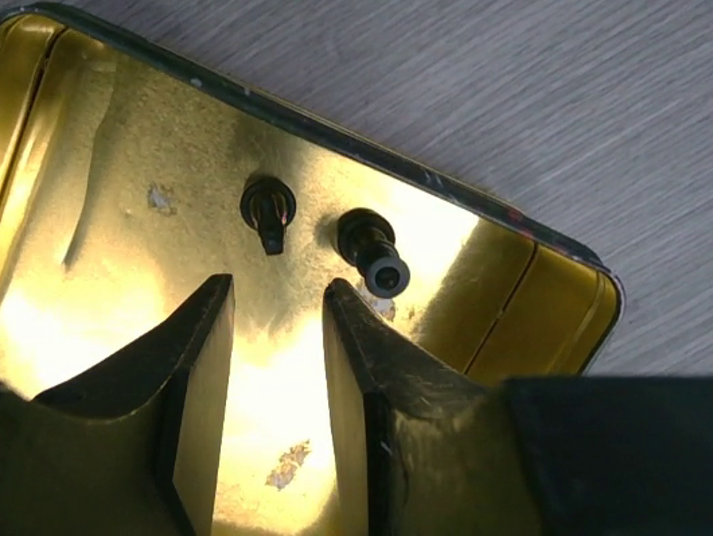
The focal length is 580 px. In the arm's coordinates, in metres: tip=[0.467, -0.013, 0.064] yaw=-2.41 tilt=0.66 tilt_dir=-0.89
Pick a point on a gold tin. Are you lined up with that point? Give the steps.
Gold tin: pixel (113, 144)
Spot straight below the gripper: (272, 261)
Error right in the picture ≈ -0.049 m
Error up in the picture ≈ 0.034 m
Picture right, in the arm's axes = (cos(yaw), sin(yaw)) = (cos(-2.41), sin(-2.41)) = (-0.744, -0.668)
Picture up, in the arm's axes = (-sin(yaw), cos(yaw)) = (0.668, -0.744)
Move = error right × picture right + error up × picture up = -0.049 × (-0.744, -0.668) + 0.034 × (0.668, -0.744) = (0.059, 0.007) m
New position = tip + move = (0.467, -0.013) + (0.059, 0.007) = (0.526, -0.006) m
Length of the move = √(0.059² + 0.007²) = 0.059 m
Lined up (within 0.02 m)? 0.059 ≥ 0.02, so no
